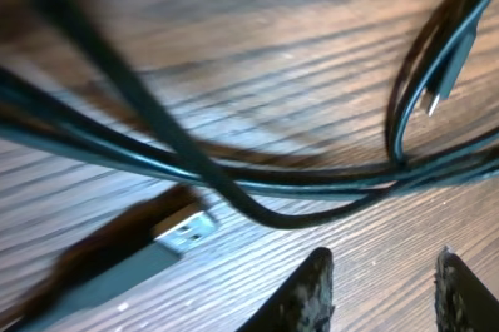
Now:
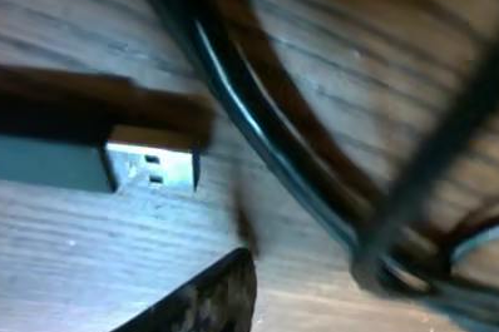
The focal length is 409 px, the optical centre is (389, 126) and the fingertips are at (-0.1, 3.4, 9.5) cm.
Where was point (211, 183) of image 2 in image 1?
[227, 218]
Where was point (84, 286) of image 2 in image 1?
[216, 322]
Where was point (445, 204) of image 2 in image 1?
[364, 132]
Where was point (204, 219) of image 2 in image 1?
[243, 239]
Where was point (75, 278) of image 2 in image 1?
[207, 321]
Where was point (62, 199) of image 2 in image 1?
[162, 283]
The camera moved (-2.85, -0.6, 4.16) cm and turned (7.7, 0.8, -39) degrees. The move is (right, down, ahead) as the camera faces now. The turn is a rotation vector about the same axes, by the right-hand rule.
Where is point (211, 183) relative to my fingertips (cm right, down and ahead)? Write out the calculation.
Same point in image 1: (227, 218)
Lens distortion: small
With the camera's turn undone = (227, 218) rotated by (-7.7, -0.8, 39) degrees = (177, 144)
Disparity in y = 144 - 183 = -39 px
Pixels from centre = 144 - 126 = 18 px
Depth = (focal length · move down - pixels from centre · move ahead) / disparity = (409 · (-0.6) - 18 · 4.16) / (-39) = (-245.4 - 74.88) / (-39) = -320.28 / (-39) = 8.2 cm
Right of the camera = (x - centre x) · depth / focal length = (211 - 389) · 8.2 / 409 = -3.6 cm
Down from the camera = (y - centre y) · depth / focal length = (183 - 126) · 8.2 / 409 = 1.1 cm
Offset = (right, down, depth) - fingertips = (-3.6, 1.1, 8.2) - (-0.1, 3.4, 9.5) = (-3.5, -2.3, -1.3) cm
Would the fingertips close on that exact spot? no
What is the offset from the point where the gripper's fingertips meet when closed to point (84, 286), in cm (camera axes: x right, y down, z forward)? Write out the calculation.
Same point in image 1: (216, 322)
Lens distortion: small
With the camera's turn undone = (216, 322) rotated by (-7.7, -0.8, 39) degrees = (91, 222)
Disparity in y = 222 - 286 = -64 px
Pixels from centre = 222 - 126 = 96 px
Depth = (focal length · move down - pixels from centre · move ahead) / disparity = (409 · (-0.6) - 96 · 4.16) / (-64) = (-245.4 - 399.36) / (-64) = -644.76 / (-64) = 10.1 cm
Right of the camera ≈ -7.7 cm
Down from the camera ≈ 4.0 cm
Offset = (right, down, depth) - fingertips = (-7.7, 4.0, 10.1) - (-0.1, 3.4, 9.5) = (-7.6, 0.6, 0.6) cm
Would the fingertips close on that exact spot? no
